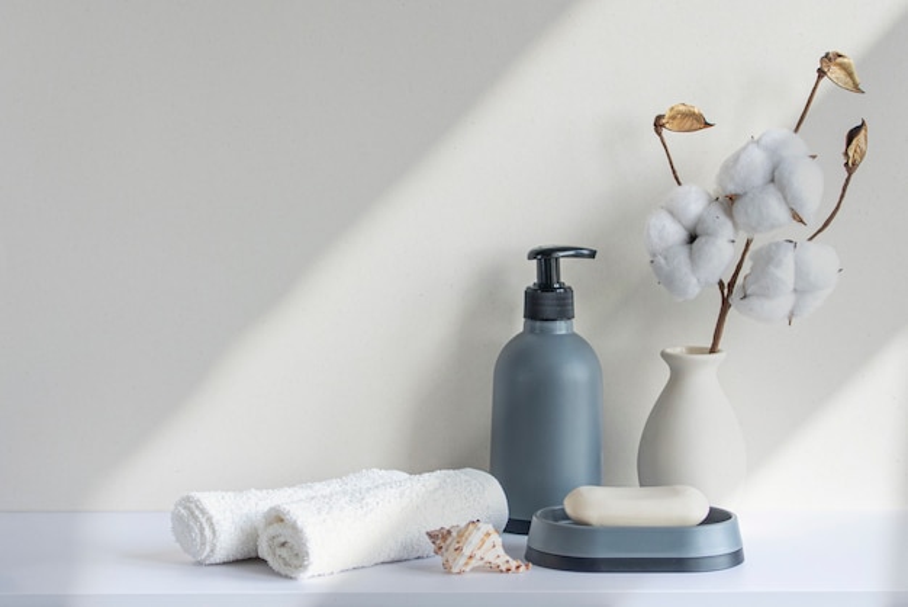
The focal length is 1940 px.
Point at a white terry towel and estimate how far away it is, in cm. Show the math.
Pixel: (377, 523)
Endpoints: (258, 552), (502, 491)
Apparent span = sqrt((502 - 258)^2 + (552 - 491)^2) = 252 px
Real span ≈ 15.3 cm
Depth = focal length * real span / apparent span = 1940 * 15.3 / 252 = 117.8 cm
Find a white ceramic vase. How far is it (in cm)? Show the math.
Pixel: (694, 430)
Endpoints: (685, 347), (712, 504)
Apparent span = sqrt((712 - 685)^2 + (504 - 347)^2) = 159 px
Real span ≈ 10.6 cm
Depth = focal length * real span / apparent span = 1940 * 10.6 / 159 = 129.3 cm
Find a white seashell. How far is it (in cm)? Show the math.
Pixel: (473, 549)
Endpoints: (427, 535), (528, 564)
Apparent span = sqrt((528 - 427)^2 + (564 - 535)^2) = 105 px
Real span ≈ 6.4 cm
Depth = focal length * real span / apparent span = 1940 * 6.4 / 105 = 118.2 cm
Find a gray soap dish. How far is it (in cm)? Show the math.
Pixel: (633, 543)
Endpoints: (528, 543), (743, 549)
Apparent span = sqrt((743 - 528)^2 + (549 - 543)^2) = 215 px
Real span ≈ 13.0 cm
Depth = focal length * real span / apparent span = 1940 * 13.0 / 215 = 117.3 cm
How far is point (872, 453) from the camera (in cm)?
137.4
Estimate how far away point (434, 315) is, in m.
1.369
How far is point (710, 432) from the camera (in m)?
1.292
